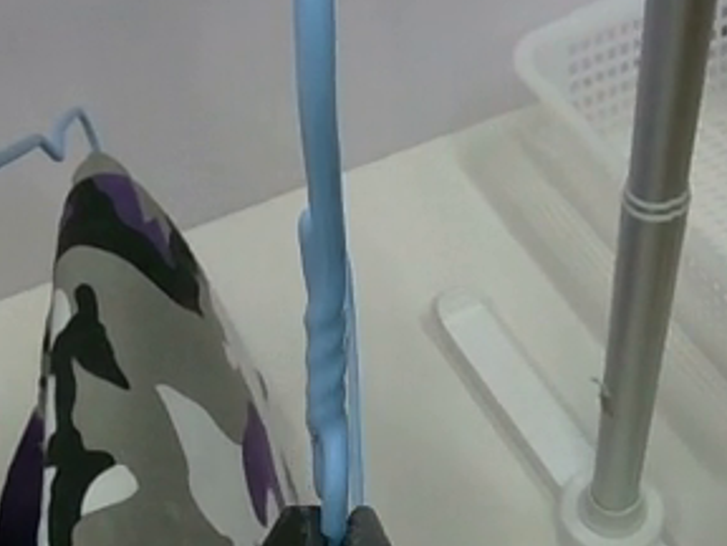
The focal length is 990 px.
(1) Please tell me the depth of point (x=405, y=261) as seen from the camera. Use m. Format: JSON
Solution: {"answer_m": 0.706}
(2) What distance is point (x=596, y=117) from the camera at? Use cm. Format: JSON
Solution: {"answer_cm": 73.8}
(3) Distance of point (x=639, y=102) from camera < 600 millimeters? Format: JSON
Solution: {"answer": true}
